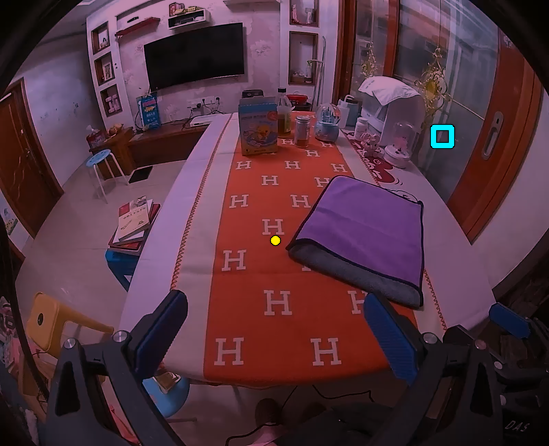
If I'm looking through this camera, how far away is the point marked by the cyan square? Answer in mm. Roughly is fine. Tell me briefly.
Around 641 mm.

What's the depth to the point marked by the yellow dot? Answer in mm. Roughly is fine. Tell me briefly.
Around 434 mm.

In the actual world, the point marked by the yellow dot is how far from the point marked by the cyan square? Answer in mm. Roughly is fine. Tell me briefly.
902 mm or so.

